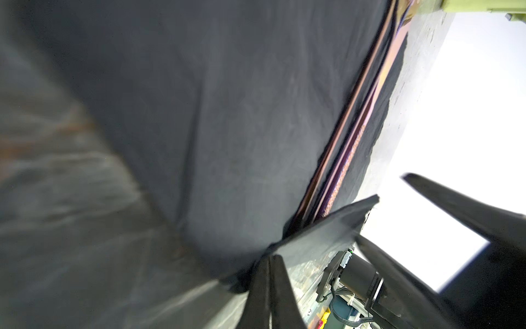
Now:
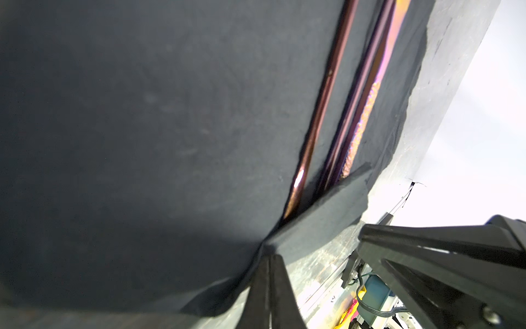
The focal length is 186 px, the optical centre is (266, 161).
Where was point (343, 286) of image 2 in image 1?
[318, 300]
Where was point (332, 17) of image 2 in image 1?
[356, 79]
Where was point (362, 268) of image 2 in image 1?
[333, 282]
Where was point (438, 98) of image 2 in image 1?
[393, 137]
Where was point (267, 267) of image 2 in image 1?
on the gripper
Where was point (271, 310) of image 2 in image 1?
on the gripper
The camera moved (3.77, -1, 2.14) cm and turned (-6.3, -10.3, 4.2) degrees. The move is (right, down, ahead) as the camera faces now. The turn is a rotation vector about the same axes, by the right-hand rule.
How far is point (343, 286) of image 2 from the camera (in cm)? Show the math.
Match in image 1: (318, 300)
Lens distortion: small, but non-square pixels can throw off triangulation
Estimated depth ≈ 29.4 cm
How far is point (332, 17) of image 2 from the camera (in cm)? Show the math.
Match in image 1: (356, 79)
Lens distortion: small, but non-square pixels can throw off triangulation
Estimated depth ≈ 6.0 cm
